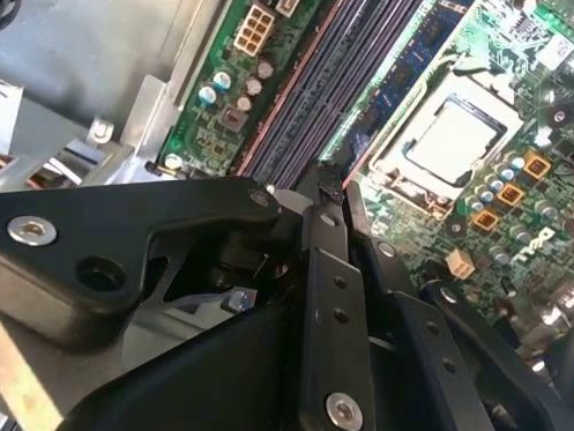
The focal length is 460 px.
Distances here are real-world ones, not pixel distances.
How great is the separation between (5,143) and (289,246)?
13.9cm

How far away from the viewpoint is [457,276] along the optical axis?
0.264m

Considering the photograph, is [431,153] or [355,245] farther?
[431,153]

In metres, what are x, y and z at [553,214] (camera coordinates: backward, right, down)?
(-0.231, 0.140, -0.001)

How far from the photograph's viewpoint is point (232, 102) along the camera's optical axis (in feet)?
0.700

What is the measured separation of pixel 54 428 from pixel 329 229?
0.078 meters

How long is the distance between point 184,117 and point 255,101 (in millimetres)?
37

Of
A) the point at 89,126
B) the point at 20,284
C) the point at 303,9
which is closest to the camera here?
the point at 20,284

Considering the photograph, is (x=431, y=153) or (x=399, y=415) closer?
(x=399, y=415)

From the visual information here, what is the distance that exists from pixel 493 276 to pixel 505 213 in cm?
4.5

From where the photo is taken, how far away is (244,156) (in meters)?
0.225

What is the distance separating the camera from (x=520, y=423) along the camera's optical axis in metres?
0.086

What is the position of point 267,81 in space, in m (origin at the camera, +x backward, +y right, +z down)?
(-0.204, -0.009, -0.059)

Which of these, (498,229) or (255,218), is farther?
(498,229)

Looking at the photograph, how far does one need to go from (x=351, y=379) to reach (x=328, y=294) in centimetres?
2.1

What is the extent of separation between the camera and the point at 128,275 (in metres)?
0.073

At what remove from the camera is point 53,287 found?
0.065 m

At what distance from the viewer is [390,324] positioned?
0.311ft

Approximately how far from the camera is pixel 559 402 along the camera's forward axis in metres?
0.088

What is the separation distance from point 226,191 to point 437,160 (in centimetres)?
14.2

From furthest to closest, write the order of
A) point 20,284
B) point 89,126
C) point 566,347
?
point 89,126
point 566,347
point 20,284

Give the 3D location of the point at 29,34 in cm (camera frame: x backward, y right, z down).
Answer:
(-22.2, -12.2, -8.6)

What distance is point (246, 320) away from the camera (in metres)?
0.083
